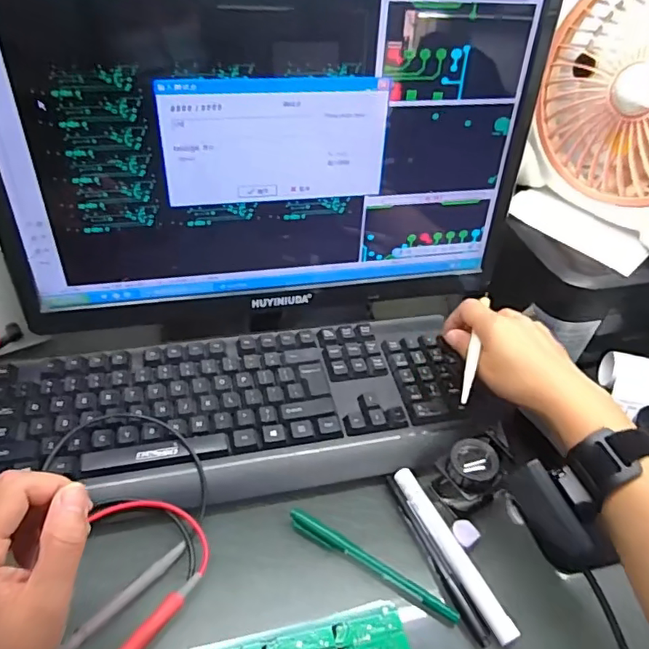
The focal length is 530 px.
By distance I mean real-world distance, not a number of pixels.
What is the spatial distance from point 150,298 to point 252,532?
0.729 ft

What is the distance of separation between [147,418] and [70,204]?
181 mm

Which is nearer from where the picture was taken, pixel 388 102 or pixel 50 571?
pixel 50 571

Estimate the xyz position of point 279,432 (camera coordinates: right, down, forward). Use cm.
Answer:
(-3.8, 9.1, 44.2)

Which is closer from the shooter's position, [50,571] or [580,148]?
[50,571]

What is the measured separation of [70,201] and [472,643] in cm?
44.1

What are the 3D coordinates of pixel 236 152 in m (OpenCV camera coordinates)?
(-0.070, -0.135, 0.424)

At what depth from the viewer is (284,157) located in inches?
17.13

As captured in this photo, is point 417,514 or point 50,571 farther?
point 417,514

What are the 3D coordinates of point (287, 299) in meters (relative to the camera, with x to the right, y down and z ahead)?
(-0.036, -0.023, 0.503)

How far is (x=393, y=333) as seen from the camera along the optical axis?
0.533 metres

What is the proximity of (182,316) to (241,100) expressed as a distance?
0.231 meters

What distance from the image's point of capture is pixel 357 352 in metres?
0.509

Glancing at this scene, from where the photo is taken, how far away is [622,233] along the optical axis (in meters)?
0.536

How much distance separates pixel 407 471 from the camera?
0.443 m

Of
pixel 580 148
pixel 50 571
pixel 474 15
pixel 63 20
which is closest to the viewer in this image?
pixel 50 571

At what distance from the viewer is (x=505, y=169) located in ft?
1.609

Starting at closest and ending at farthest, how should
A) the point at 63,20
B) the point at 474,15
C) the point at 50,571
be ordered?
the point at 50,571 → the point at 474,15 → the point at 63,20

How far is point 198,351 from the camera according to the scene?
0.489 meters

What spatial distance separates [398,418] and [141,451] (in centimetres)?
21.7

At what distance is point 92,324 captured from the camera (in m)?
0.491

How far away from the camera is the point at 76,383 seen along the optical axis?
0.451m

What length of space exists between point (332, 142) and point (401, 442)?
258mm
